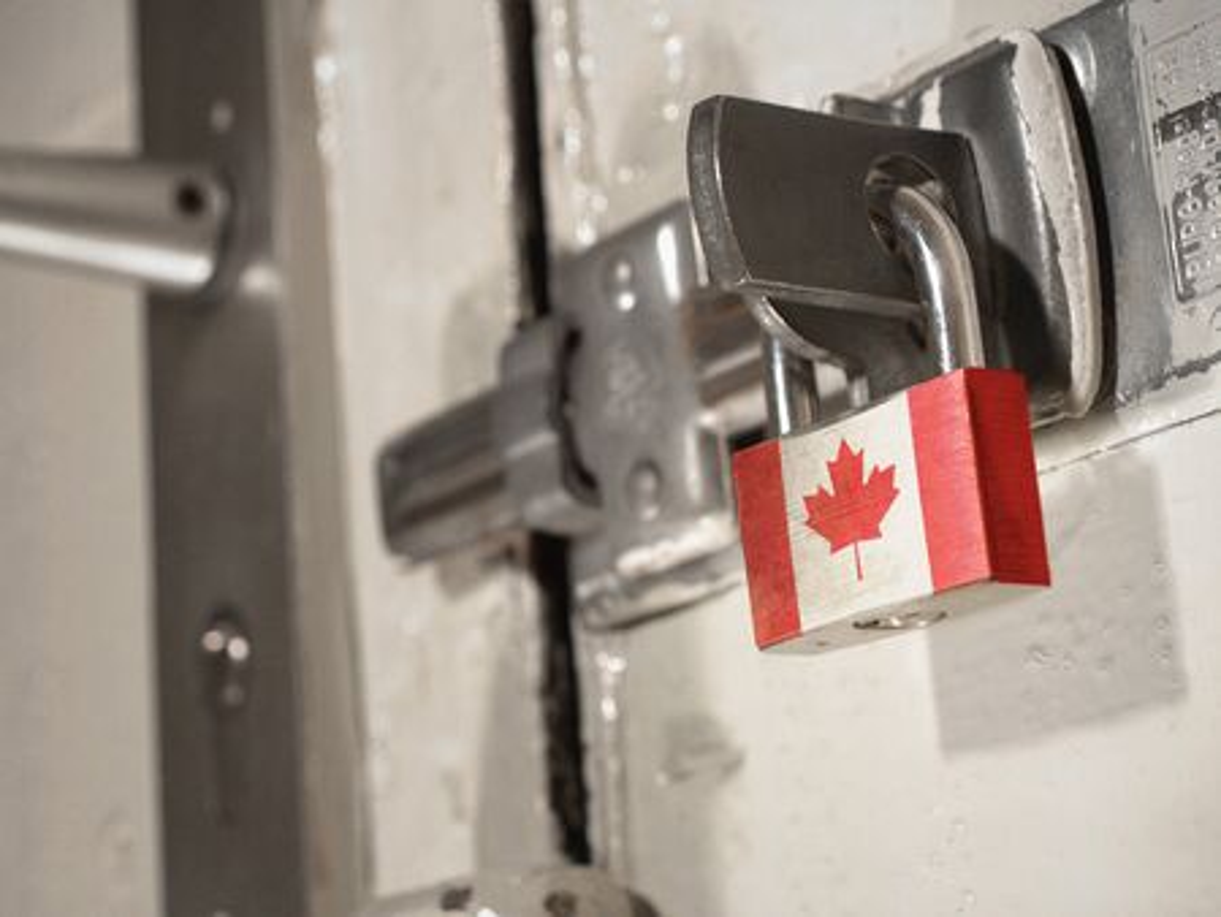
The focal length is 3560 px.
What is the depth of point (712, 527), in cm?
68.7
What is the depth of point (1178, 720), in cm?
60.5
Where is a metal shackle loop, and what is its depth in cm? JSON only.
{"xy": [937, 275], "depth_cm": 61.2}
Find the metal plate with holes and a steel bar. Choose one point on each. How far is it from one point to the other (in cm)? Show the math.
Metal plate with holes: at (647, 424), depth ≈ 69.6 cm
Steel bar: at (470, 462), depth ≈ 74.2 cm
Gap across the image ≈ 3.7 cm
Depth gap = 74.2 - 69.6 = 4.6 cm
Distance = √(gap across the image² + depth gap²) = √(3.7² + 4.6²) = 5.9 cm
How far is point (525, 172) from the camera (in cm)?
76.6
